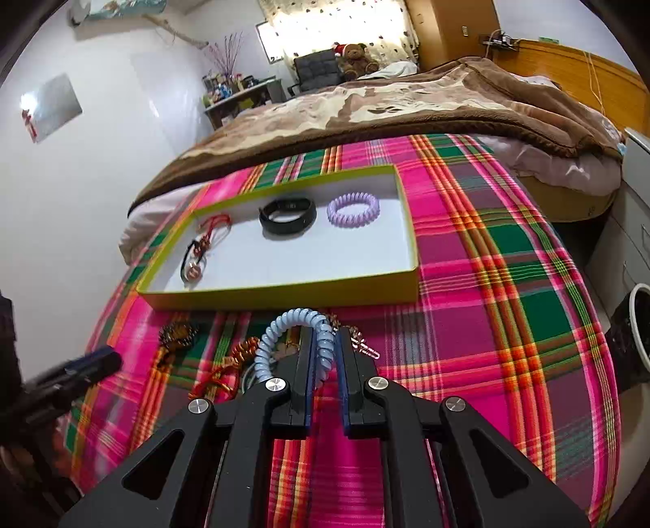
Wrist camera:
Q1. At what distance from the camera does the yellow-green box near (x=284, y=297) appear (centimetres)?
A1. Close to 17.7 centimetres.

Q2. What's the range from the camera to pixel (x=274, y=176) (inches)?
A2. Pixel (x=274, y=176) sits about 15.0 inches away.

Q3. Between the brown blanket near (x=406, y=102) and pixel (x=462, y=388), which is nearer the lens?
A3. Pixel (x=462, y=388) is closest.

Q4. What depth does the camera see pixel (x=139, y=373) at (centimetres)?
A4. 18.5 centimetres, roughly.

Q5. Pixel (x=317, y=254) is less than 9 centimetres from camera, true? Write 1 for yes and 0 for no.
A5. 0

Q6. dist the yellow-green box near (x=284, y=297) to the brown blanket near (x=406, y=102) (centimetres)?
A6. Just about 100.3 centimetres.

